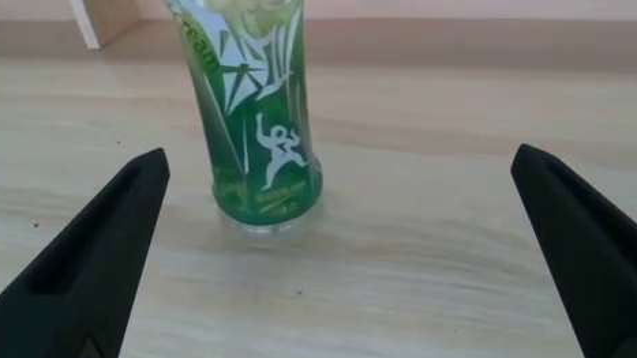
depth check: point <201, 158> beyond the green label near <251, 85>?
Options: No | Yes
Yes
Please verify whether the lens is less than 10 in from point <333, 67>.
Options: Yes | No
No
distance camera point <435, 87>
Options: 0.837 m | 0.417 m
0.417 m
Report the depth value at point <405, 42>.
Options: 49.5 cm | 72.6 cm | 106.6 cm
49.5 cm
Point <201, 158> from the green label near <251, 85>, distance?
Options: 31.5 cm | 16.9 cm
16.9 cm
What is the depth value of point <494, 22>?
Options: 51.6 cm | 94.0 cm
51.6 cm
